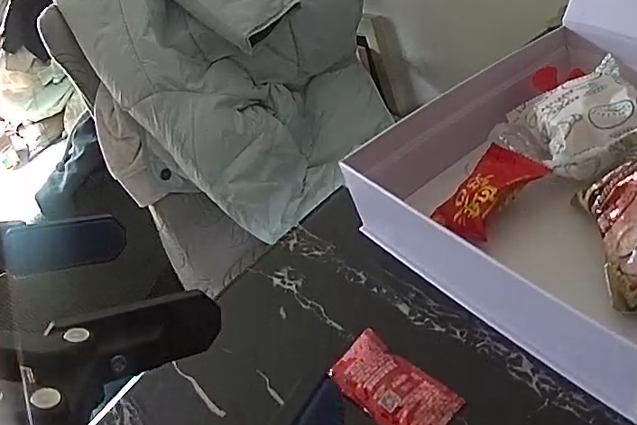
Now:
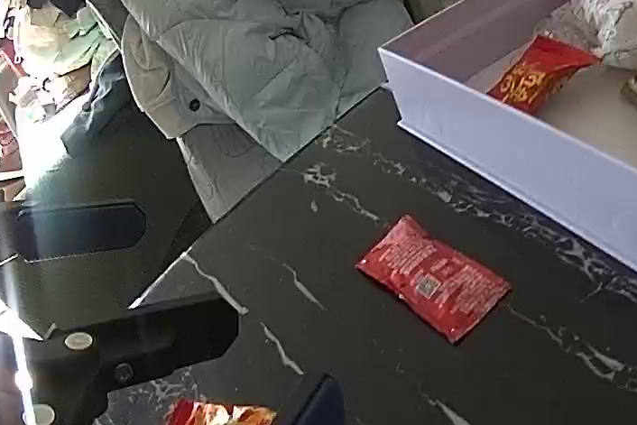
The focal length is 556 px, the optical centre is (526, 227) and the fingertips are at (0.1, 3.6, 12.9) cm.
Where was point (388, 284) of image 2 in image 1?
[353, 397]
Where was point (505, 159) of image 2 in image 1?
[459, 279]
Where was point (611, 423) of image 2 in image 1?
out of view
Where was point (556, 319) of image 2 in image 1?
out of view
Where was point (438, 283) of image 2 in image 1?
[398, 399]
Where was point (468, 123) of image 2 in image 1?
[425, 242]
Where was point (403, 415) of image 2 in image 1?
out of view
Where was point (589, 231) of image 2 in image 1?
[537, 349]
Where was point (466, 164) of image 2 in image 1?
[423, 276]
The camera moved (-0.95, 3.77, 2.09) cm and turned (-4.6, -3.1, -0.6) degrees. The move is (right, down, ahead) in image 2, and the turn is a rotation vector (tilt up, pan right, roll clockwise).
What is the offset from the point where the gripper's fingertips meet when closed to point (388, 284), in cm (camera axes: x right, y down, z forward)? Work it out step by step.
Same point in image 1: (353, 397)
Lens distortion: too large to triangulate
Depth by eye: about 25.9 cm
Right of the camera: about -6.6 cm
Down from the camera: about 2.7 cm
From the fingertips = (right, down, depth) - fingertips = (-6.6, 2.7, 25.9) - (0.1, 3.6, 12.9) = (-6.7, -0.9, 13.0) cm
Between the fingers? no
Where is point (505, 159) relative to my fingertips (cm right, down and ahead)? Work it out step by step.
Same point in image 1: (459, 279)
Lens distortion: small
With the camera's turn undone = (459, 279) rotated by (4.6, 3.1, 0.6) degrees = (489, 234)
Parallax in y = 234 - 159 = 75 px
Pixels from centre = 234 - 227 = 7 px
Depth = (focal length * move down - pixels from centre * move ahead) / parallax = (556 * 3.77 - 7 * 2.09) / 75 = (2096.12 - 14.63) / 75 = 2081.49 / 75 = 27.8 cm
Right of the camera = (x - centre x) * depth / focal length = (505 - 526) * 27.8 / 556 = -1.1 cm
Down from the camera = (y - centre y) * depth / focal length = (159 - 227) * 27.8 / 556 = -3.4 cm
From the fingertips = (right, down, depth) - fingertips = (-1.1, -3.4, 27.8) - (0.1, 3.6, 12.9) = (-1.2, -7.0, 14.9) cm
Between the fingers? no
